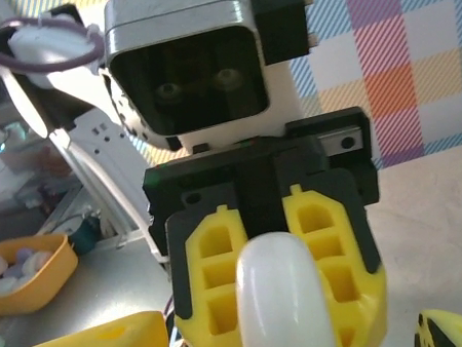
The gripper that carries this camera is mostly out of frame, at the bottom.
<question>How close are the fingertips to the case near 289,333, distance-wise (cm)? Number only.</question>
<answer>1</answer>
